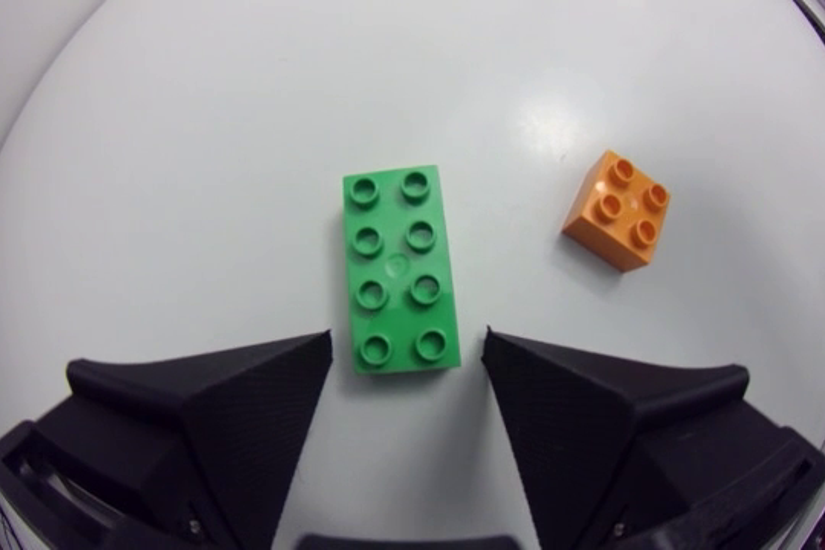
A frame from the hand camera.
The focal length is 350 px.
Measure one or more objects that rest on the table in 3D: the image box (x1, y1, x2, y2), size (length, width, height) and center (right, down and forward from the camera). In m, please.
1. orange toy brick: [562, 151, 671, 272], [0.036, 0.034, 0.023], [0.074, -0.021, 0.109] m

